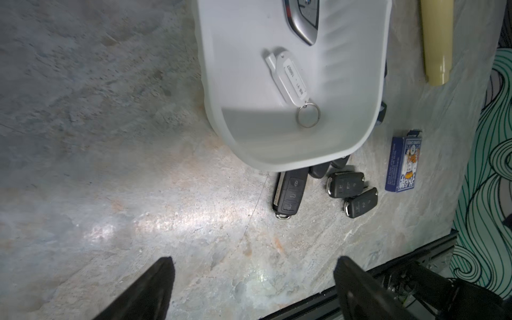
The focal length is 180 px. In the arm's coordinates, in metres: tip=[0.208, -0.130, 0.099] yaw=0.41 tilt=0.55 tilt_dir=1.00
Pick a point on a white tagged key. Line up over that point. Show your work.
White tagged key: at (291, 80)
Going straight down, the gripper lands at: (210, 202)
Gap right in the image: about 0.083 m
Gap up in the image: about 0.111 m
Image right, in the arm's axes = (cos(yaw), sin(yaw)) = (cos(0.41), sin(0.41)) = (0.917, 0.399)
Image up, in the arm's axes = (-sin(yaw), cos(yaw)) = (-0.399, 0.917)
Move = gap right * image right + gap up * image up = 0.083 * (0.917, 0.399) + 0.111 * (-0.399, 0.917) = (0.032, 0.135) m
Goal = tip + move = (0.208, -0.130) + (0.032, 0.135) = (0.240, 0.005) m
Length of the move = sqrt(0.032^2 + 0.135^2) = 0.139 m
Lined up to begin with (within 0.02 m)? 0.139 >= 0.02, so no
